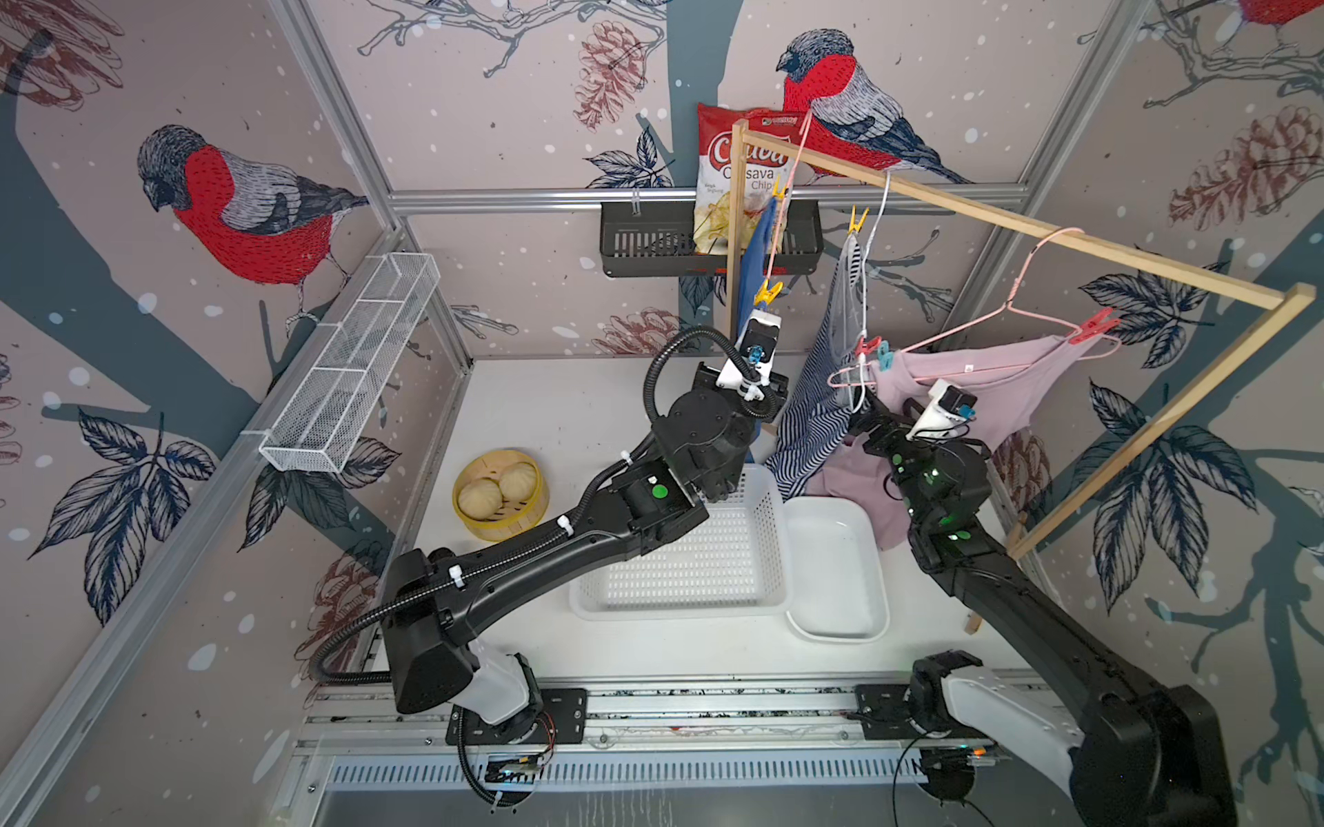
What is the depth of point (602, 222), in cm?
91.4
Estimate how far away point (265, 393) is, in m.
0.69
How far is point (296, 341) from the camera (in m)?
0.75
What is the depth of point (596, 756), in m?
0.72
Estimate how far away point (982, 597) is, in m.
0.55
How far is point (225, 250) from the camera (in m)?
0.64
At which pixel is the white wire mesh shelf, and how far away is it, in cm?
(314, 430), 70.8 cm
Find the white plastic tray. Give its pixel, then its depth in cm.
(831, 582), 88.2 cm
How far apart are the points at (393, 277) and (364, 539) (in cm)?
48.0
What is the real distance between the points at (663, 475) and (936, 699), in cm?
50.1
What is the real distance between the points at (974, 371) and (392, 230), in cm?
104.1
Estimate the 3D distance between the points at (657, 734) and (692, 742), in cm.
5.3
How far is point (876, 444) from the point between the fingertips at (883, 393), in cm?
11.0
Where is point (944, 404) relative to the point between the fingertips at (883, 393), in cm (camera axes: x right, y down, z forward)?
3.3, 1.6, -11.6
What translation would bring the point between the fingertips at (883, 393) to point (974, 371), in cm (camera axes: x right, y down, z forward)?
9.9, -2.9, -6.9
